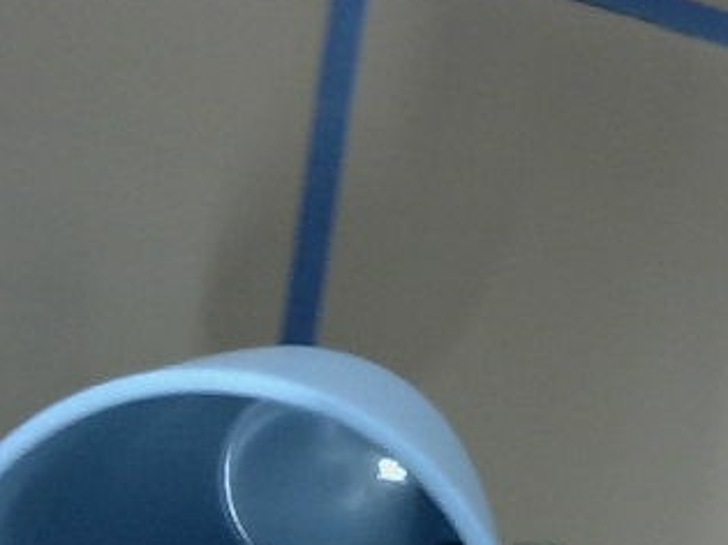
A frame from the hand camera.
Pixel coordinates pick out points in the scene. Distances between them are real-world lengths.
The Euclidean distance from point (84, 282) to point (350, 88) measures 8.5 centimeters.
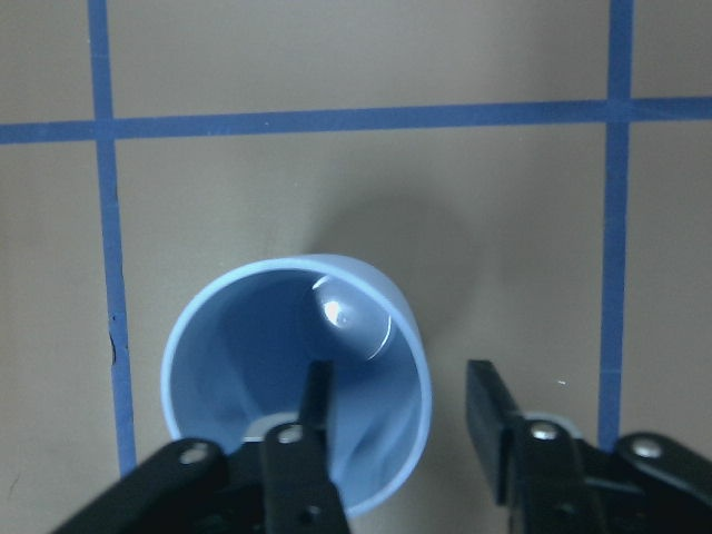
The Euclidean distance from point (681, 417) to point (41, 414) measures 31.8 centimeters.
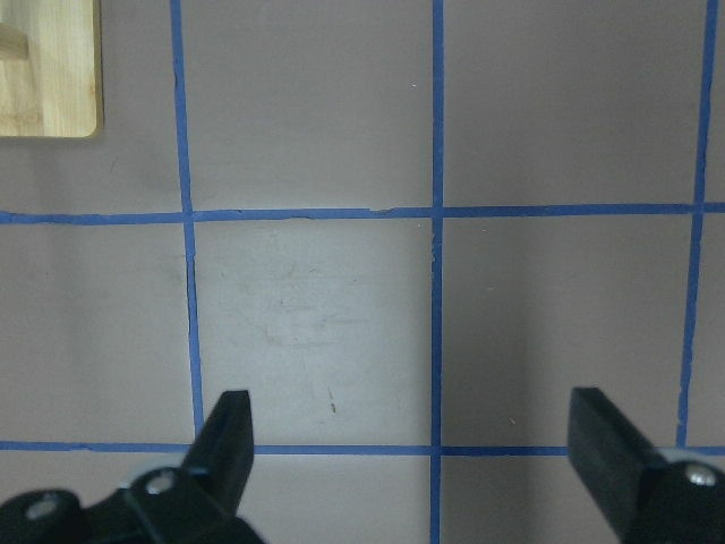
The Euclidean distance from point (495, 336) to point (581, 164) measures 17.8 centimeters.
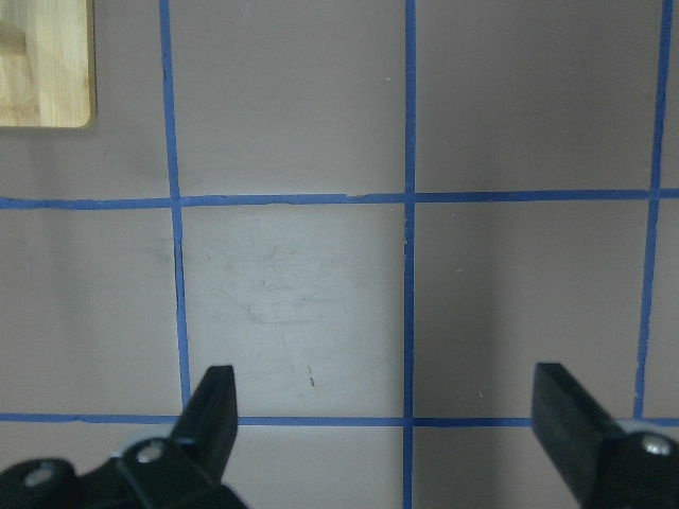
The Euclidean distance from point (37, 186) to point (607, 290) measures 59.2 centimeters.
